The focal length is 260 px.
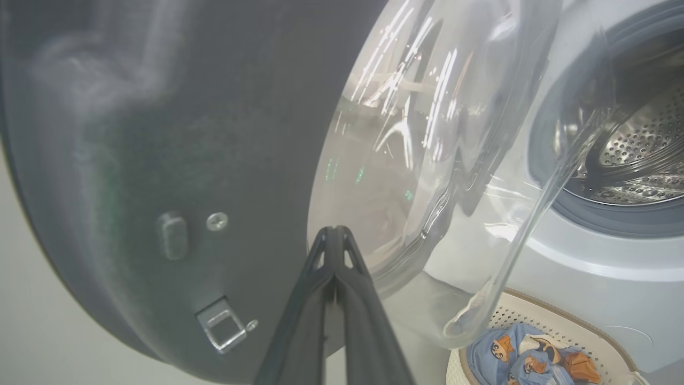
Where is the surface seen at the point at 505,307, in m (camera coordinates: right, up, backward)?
(0.326, -0.241, -0.515)

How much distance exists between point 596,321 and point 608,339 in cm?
5.7

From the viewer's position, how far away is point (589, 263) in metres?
0.448

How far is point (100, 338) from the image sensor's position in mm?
477

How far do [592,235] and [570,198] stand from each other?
0.076 meters

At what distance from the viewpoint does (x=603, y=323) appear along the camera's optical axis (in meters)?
0.480

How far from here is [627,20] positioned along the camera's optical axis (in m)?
0.272

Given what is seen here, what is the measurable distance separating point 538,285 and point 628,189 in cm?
23.1

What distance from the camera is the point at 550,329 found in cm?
48.8

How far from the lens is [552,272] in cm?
47.5

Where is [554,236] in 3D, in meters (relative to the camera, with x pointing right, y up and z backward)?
(0.372, -0.089, -0.451)

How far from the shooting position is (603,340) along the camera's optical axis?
439mm

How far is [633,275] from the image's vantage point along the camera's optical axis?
0.417 metres

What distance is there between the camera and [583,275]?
1.479ft

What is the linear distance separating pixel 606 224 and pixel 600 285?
0.405 ft

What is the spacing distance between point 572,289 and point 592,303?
0.047 m

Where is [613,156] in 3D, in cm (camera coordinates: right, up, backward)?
(40.3, 4.3, -37.3)

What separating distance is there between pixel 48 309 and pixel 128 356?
0.193 m
